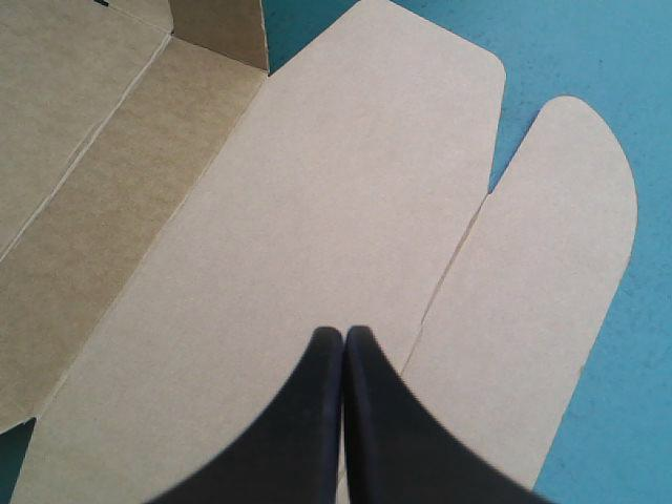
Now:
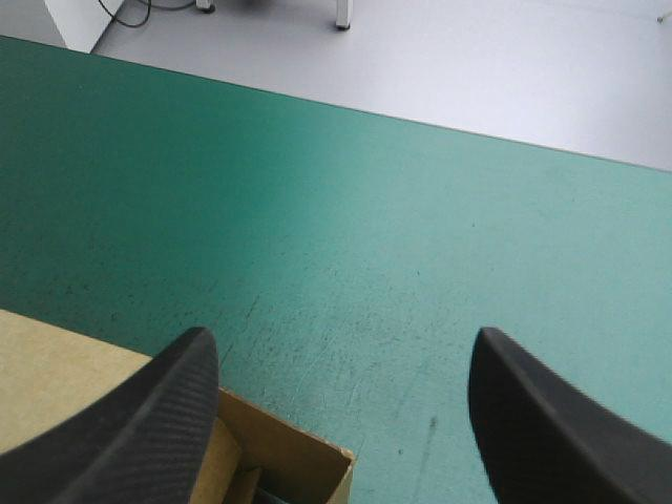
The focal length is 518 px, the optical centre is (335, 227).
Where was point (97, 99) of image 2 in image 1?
out of view
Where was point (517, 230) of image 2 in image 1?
out of view
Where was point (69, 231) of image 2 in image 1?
out of view
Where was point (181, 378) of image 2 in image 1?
on the gripper
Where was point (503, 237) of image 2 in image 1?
out of view
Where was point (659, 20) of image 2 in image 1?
out of view
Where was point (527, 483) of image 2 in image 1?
on the gripper
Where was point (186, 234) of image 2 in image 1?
out of view
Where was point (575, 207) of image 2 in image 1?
out of view
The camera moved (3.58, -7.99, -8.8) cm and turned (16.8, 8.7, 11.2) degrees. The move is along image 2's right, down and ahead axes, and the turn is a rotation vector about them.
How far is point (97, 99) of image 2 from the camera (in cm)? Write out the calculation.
Match in image 1: out of view, so can't triangulate
Estimated depth ≈ 67.1 cm
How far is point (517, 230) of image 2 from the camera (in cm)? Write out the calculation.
Match in image 1: out of view, so can't triangulate
Estimated depth ≈ 56.6 cm
